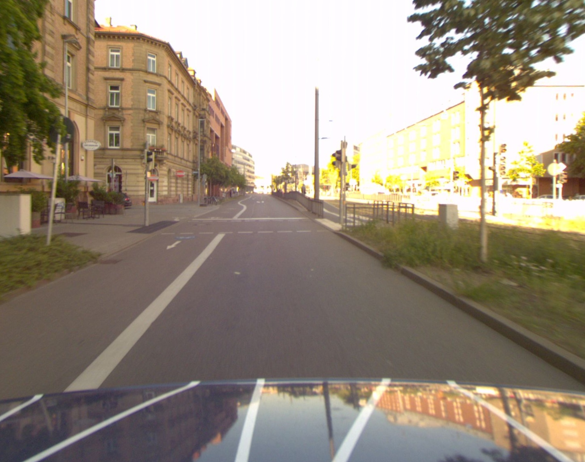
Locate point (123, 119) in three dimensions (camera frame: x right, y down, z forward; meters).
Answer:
(-15.77, -10.23, 32.03)

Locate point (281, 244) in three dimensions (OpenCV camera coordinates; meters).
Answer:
(-0.39, 0.38, 11.08)

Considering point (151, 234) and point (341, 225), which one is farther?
point (341, 225)

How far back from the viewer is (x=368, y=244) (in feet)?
34.7

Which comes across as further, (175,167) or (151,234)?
(175,167)

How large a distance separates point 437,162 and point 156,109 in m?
60.2

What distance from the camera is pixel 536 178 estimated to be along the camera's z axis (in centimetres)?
5454

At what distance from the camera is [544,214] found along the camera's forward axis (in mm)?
20162

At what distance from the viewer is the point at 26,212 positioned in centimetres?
811

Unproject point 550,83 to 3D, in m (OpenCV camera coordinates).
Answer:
(34.27, -19.99, 51.41)

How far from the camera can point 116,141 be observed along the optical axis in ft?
108

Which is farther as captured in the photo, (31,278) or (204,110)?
(204,110)

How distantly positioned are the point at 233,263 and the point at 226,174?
4696 centimetres

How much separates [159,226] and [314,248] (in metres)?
8.56

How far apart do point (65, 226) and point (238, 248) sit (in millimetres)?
8459

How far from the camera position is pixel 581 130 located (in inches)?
1957

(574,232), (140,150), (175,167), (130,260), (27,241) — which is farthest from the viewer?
(175,167)

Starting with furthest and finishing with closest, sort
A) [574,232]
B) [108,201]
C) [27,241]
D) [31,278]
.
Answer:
[108,201] → [574,232] → [27,241] → [31,278]

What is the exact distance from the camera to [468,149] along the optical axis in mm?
63916

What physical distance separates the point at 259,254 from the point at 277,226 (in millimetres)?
6666

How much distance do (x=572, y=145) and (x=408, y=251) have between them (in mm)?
51098

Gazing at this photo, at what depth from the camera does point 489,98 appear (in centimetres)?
634

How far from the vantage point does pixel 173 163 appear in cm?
3834
